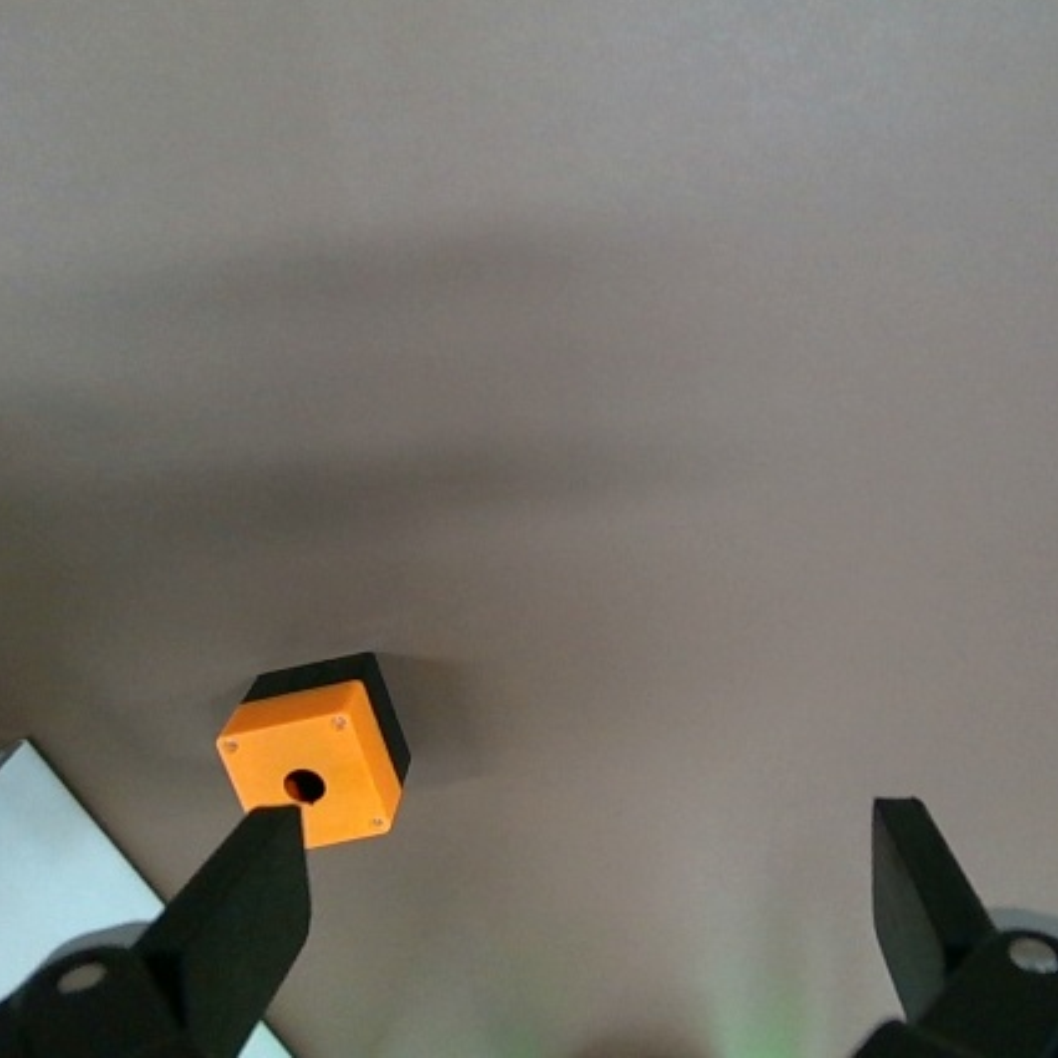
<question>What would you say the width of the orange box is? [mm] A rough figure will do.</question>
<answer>91mm</answer>
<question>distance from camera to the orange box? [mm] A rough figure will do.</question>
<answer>499mm</answer>
